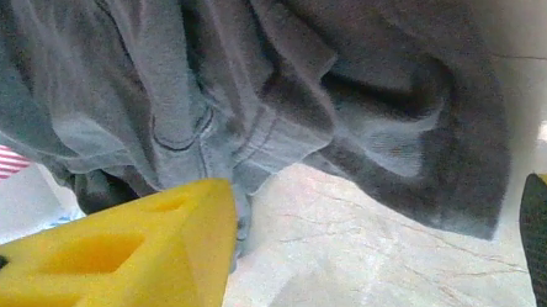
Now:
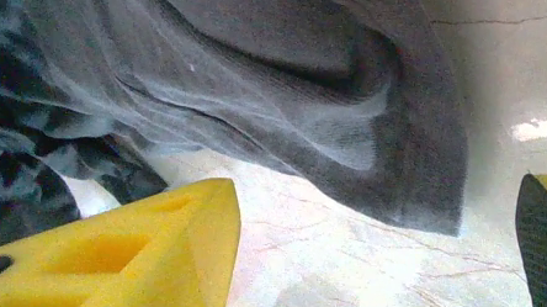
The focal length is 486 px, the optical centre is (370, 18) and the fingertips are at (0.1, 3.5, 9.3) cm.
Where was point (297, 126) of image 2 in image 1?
[357, 136]
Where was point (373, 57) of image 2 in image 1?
[433, 81]
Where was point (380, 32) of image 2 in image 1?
[441, 61]
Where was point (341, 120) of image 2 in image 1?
[396, 132]
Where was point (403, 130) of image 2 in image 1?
[449, 144]
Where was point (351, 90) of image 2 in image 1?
[411, 109]
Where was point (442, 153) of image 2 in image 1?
[485, 168]
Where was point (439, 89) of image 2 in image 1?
[489, 112]
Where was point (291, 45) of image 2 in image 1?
[363, 67]
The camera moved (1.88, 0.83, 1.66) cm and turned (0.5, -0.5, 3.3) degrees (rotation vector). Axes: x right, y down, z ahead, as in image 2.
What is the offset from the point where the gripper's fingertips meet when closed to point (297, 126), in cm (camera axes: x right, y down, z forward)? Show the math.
In image 1: (357, 136)
Lens distortion: small
Corrected for the turn = (357, 136) rotated by (-0.5, 0.5, -3.3) degrees = (368, 141)
Shift in x = 368 - 297 = 71 px
Pixels from centre = 368 - 370 = -2 px
Depth = (focal length * move right - pixels from centre * move ahead) / shift = (486 * 1.88 - (-2) * 1.66) / 71 = (913.68 - (-3.32)) / 71 = 917 / 71 = 12.9 cm
Right of the camera = (x - centre x) * depth / focal length = (297 - 370) * 12.9 / 486 = -1.9 cm
Down from the camera = (y - centre y) * depth / focal length = (126 - 18) * 12.9 / 486 = 2.9 cm
Offset = (right, down, depth) - fingertips = (-1.9, 2.9, 12.9) - (0.1, 3.5, 9.3) = (-2.0, -0.6, 3.6) cm
Would closing now pinch that exact spot? no
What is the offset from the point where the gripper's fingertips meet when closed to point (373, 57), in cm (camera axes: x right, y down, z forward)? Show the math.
In image 1: (433, 81)
Lens distortion: small
Corrected for the turn = (433, 81) rotated by (-0.5, 0.5, -3.3) degrees = (441, 82)
Shift in x = 441 - 373 = 68 px
Pixels from centre = 441 - 370 = 71 px
Depth = (focal length * move right - pixels from centre * move ahead) / shift = (486 * 1.88 - 71 * 1.66) / 68 = (913.68 - 117.86) / 68 = 795.82 / 68 = 11.7 cm
Right of the camera = (x - centre x) * depth / focal length = (373 - 370) * 11.7 / 486 = 0.1 cm
Down from the camera = (y - centre y) * depth / focal length = (57 - 18) * 11.7 / 486 = 0.9 cm
Offset = (right, down, depth) - fingertips = (0.1, 0.9, 11.7) - (0.1, 3.5, 9.3) = (0.0, -2.6, 2.4) cm
Would closing now pinch that exact spot? no
